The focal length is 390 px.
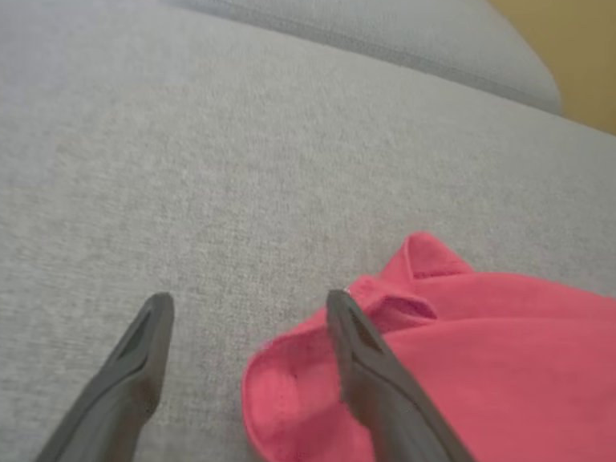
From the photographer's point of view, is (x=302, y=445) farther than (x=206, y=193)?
No

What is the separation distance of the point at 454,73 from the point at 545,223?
0.363 m

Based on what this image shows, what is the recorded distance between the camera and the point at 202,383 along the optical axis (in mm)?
103

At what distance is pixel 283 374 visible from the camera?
10.4 centimetres

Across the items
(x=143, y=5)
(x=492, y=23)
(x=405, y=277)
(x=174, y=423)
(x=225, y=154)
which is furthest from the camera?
(x=492, y=23)

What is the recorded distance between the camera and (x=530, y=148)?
27.9 cm

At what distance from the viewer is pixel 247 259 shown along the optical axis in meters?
0.135

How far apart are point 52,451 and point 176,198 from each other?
102 mm

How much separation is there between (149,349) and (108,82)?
15.3cm

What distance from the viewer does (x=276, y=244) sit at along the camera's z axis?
5.69 inches

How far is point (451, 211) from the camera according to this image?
0.638 ft

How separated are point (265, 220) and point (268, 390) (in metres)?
0.069

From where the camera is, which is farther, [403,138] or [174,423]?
[403,138]

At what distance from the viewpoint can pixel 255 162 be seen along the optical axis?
0.565ft

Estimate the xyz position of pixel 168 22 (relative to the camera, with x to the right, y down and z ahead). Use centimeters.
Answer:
(-9.0, -13.6, 25.4)

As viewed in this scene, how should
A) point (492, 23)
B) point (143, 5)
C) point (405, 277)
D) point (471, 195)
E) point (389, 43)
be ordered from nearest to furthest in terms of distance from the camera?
point (405, 277) < point (471, 195) < point (143, 5) < point (389, 43) < point (492, 23)

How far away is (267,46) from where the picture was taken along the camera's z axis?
0.272 meters

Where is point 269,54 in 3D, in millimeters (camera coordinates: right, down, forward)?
(-25, -114, 262)

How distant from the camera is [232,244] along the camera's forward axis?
13.7 centimetres

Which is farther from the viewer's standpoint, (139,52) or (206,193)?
(139,52)

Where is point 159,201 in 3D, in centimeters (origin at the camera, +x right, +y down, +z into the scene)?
(-5.4, -1.1, 14.0)

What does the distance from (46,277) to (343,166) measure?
0.440 ft

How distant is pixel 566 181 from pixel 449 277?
0.160m
